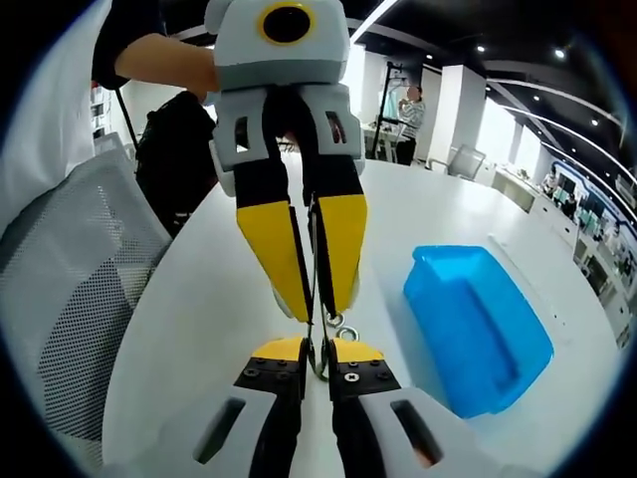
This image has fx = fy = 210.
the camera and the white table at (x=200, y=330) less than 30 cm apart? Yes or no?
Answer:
yes
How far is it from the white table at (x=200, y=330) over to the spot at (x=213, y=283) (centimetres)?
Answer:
Straight line: 5.6 cm.
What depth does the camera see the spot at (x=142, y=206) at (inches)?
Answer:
Close to 7.7 in.
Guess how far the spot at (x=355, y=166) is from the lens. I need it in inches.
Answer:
3.8 in, roughly.
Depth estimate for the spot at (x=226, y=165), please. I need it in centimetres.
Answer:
Maybe 8.1 cm.
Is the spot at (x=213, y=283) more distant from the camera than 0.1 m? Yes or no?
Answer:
yes
